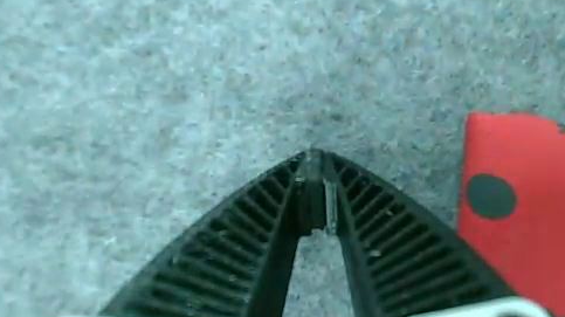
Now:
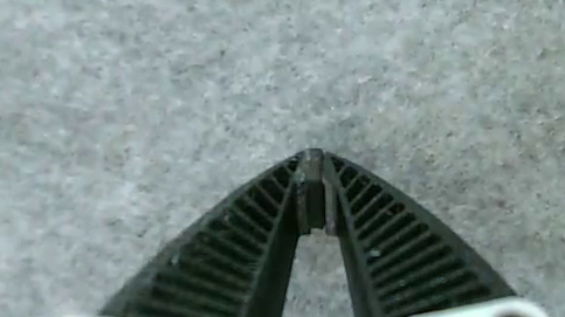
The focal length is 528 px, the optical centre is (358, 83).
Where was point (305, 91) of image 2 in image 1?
[89, 23]
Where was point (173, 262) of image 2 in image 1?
on the gripper
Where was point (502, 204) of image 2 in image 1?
[338, 117]
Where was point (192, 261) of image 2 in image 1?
on the gripper
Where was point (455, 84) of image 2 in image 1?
out of view
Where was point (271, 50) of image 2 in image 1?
out of view
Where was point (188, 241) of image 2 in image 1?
on the gripper
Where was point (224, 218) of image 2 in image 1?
on the gripper
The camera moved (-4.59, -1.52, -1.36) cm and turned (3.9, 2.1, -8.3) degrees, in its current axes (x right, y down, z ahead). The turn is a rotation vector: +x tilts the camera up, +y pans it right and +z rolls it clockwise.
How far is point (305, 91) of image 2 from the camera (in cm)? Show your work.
Same point in image 1: (89, 23)
Lens distortion: small
Corrected for the turn = (89, 23) rotated by (-3.9, -2.1, 8.3) degrees = (76, 18)
Disparity in x = 76 - 305 = -229 px
Pixels from centre = 76 - 358 = -282 px
Depth = (focal length * move right - pixels from centre * move ahead) / disparity = (528 * (-4.59) - (-282) * (-1.36)) / (-229) = (-2423.52 - 383.52) / (-229) = -2807.04 / (-229) = 12.3 cm
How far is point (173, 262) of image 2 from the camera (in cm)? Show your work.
Same point in image 1: it moves with the camera, so can't triangulate
Depth by eye ≈ 8.8 cm
